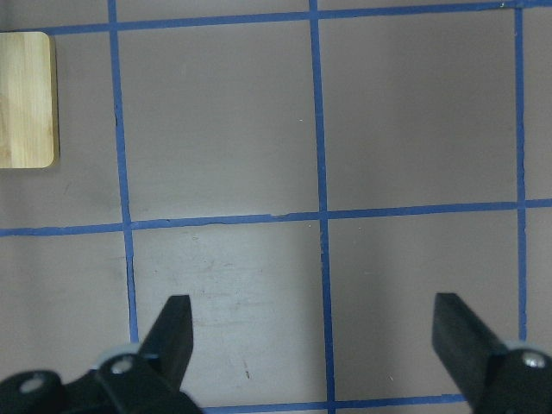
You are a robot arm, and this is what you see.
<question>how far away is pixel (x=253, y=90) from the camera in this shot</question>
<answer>482 mm.</answer>
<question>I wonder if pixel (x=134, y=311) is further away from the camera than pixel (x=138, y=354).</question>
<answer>Yes.</answer>
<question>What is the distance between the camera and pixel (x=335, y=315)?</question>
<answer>496 mm.</answer>
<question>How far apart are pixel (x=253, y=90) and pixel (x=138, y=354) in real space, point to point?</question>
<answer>414 mm.</answer>
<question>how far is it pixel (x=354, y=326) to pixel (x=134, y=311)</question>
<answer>270 mm.</answer>
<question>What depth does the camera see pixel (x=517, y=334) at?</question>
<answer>496 mm.</answer>
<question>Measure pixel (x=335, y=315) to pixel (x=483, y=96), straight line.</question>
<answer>318 mm.</answer>
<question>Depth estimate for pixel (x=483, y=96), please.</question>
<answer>480 mm.</answer>
